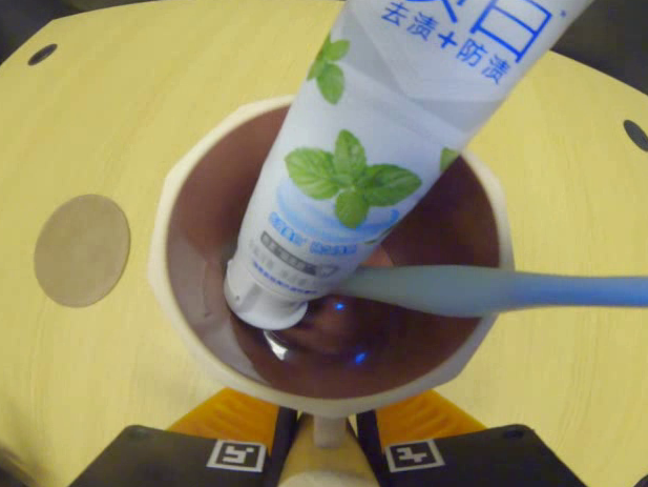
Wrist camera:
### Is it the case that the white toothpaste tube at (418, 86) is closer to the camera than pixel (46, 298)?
Yes.

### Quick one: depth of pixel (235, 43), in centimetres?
Roughly 21.8 cm from the viewpoint.

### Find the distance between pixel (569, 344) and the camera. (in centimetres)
15.2 cm, roughly.

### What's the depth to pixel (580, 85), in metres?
I'd say 0.220 m.

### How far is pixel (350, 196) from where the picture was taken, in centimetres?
5.9 cm from the camera.

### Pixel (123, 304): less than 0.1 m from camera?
No.

